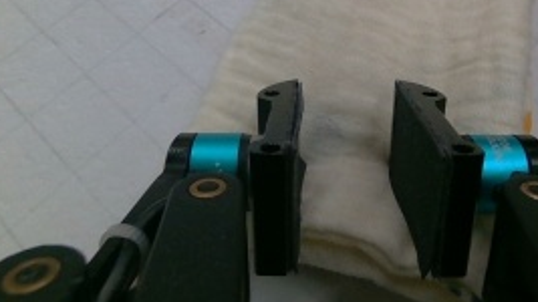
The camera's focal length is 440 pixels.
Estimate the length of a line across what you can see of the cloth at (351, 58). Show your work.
Physical size ≈ 8.0 cm
Edge pixels: (236, 36), (527, 94)
Size in pixels = √((527 - 236)² + (94 - 36)²) = 297 px
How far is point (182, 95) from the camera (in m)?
0.12
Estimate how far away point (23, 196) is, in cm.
11.1
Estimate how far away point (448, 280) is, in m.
0.08
